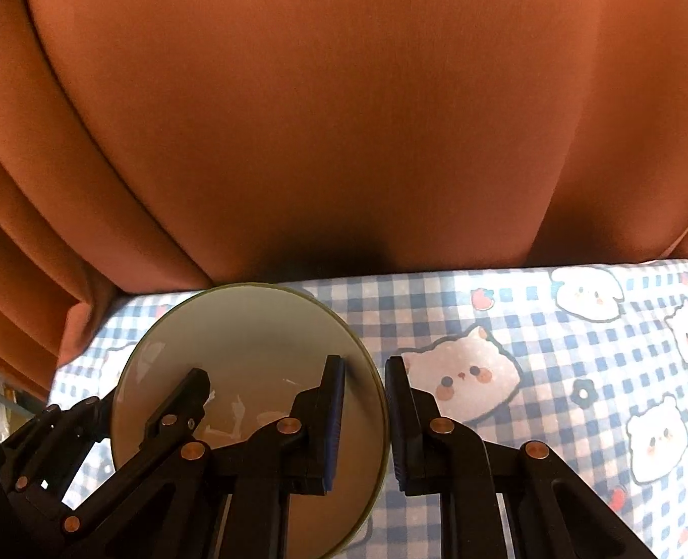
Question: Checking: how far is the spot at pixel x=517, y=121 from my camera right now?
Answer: 16.4cm

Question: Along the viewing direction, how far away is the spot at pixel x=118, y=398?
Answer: 10.9cm

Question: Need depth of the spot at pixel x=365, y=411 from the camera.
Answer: 10.5cm

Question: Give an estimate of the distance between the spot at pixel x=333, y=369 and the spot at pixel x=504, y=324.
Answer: 21.3cm

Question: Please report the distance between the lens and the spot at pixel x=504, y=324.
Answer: 25.5cm

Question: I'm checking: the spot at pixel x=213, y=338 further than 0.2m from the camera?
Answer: no

